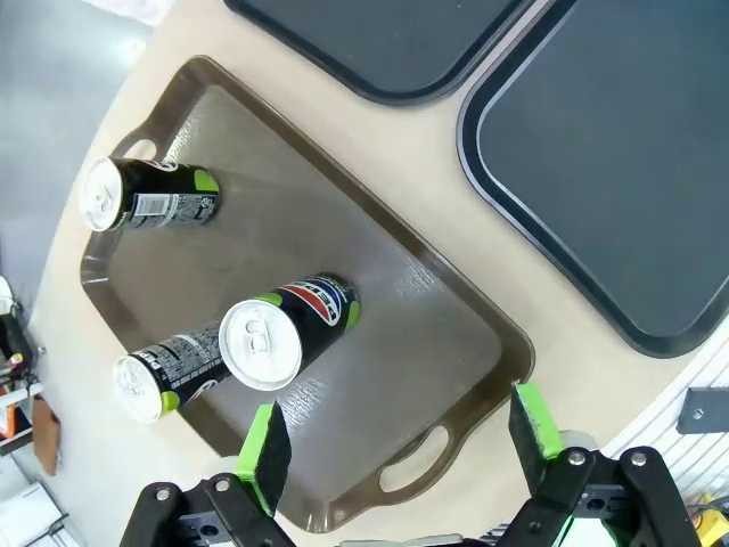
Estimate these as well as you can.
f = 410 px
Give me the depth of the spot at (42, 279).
~0.435 metres
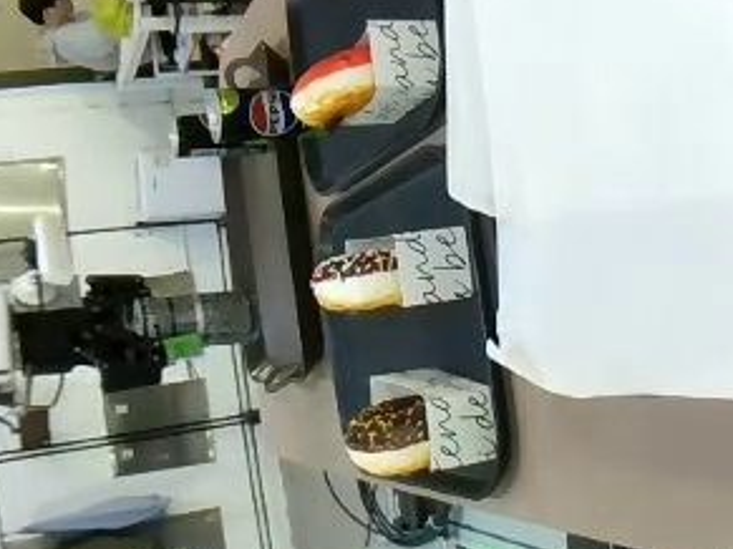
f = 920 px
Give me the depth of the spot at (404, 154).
~0.659 metres
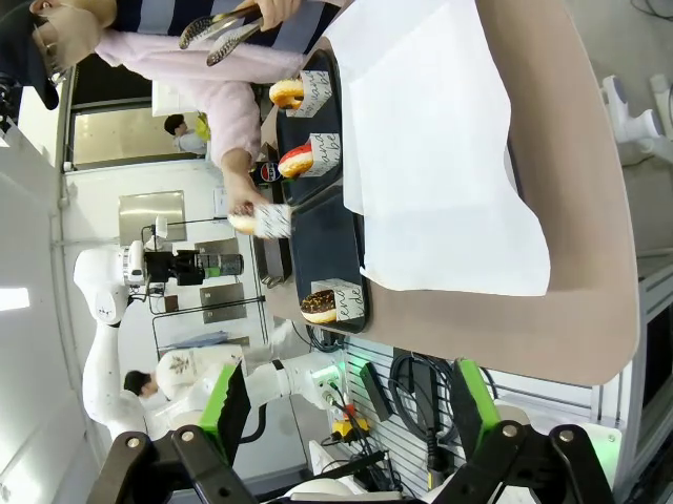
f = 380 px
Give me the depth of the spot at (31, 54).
~0.455 metres
